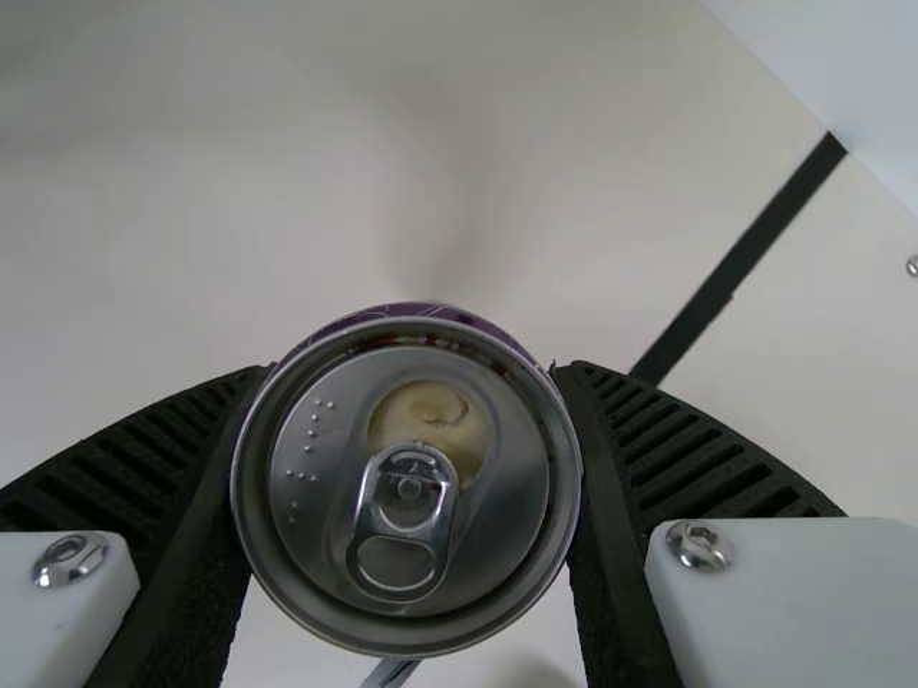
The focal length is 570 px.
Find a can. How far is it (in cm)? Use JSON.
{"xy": [406, 480], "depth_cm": 8.5}
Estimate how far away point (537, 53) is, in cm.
31.2
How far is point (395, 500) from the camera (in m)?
0.085
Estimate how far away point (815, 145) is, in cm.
33.2
